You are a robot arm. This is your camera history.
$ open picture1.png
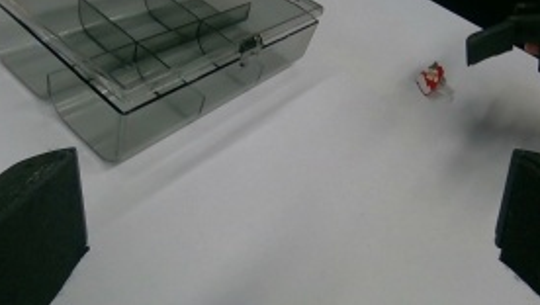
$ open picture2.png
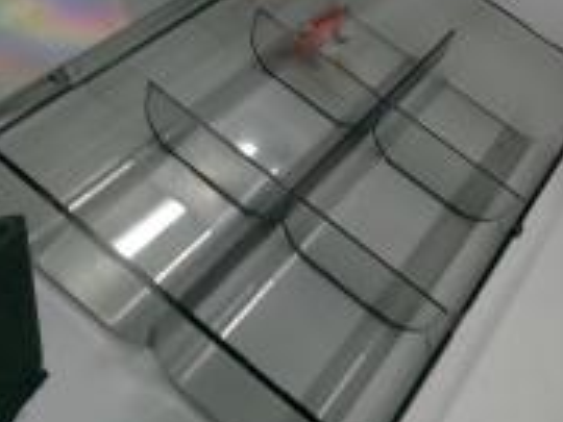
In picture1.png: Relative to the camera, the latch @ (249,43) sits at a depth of 254 mm.
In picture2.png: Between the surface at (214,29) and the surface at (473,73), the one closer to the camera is the surface at (214,29).
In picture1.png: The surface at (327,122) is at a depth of 313 mm.
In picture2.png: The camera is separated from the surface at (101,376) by 194 mm.
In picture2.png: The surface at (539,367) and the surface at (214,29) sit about 163 mm from each other.
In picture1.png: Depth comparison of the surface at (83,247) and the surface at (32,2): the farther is the surface at (32,2).
